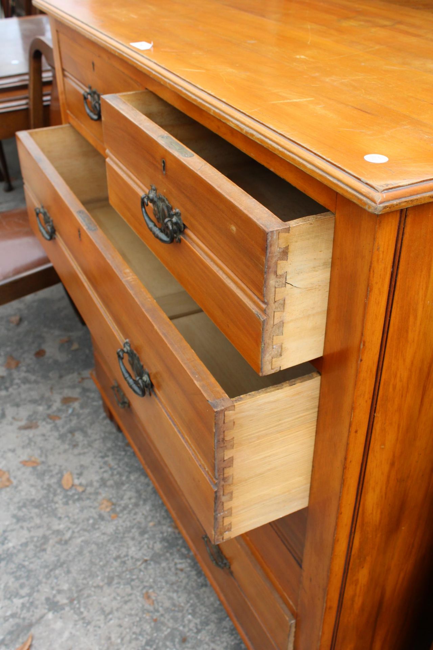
Query: I want to know how far the spot at x=205, y=89 is from the ornate metal handle near x=162, y=218. In centimeters, please. Tell me briefly.
Result: Somewhere around 16.1 cm.
Query: what is distance between the spot at x=328, y=524 and the spot at x=359, y=220
In centimeters, please. Tell me briefly.
Result: Just about 38.2 cm.
Query: Is it more than 80 cm from the camera to the ornate metal handle near x=162, y=218?
Result: Yes.
Query: What's the extra depth of the spot at x=328, y=524 beyond the spot at x=359, y=220 in centimeters? Tell me briefly.
Result: Roughly 18.9 cm farther from the camera.
Query: Estimate the camera's range to the spot at x=205, y=89. In centimeters, please. Tell me briefly.
Result: Maybe 108.2 cm.
Query: camera to the spot at x=427, y=502 distance pls
In centimeters, please. Tell me briefly.
Result: 116.8 cm or so.
